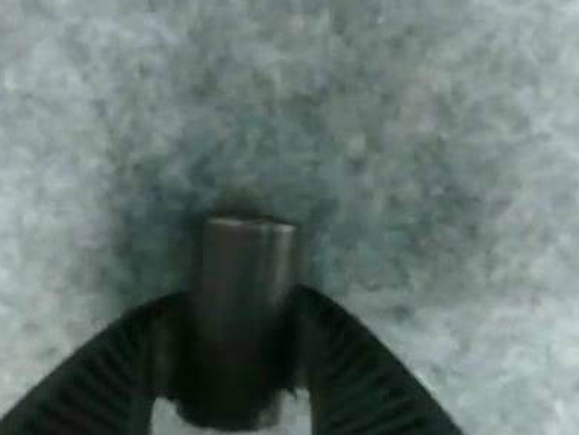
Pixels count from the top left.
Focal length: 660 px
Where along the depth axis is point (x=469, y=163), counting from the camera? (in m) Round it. 0.12
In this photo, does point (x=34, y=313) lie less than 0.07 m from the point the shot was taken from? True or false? false
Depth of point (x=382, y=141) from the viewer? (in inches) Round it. 5
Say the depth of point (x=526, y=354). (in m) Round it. 0.13
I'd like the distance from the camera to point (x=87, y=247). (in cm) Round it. 12
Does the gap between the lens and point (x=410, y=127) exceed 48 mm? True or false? true
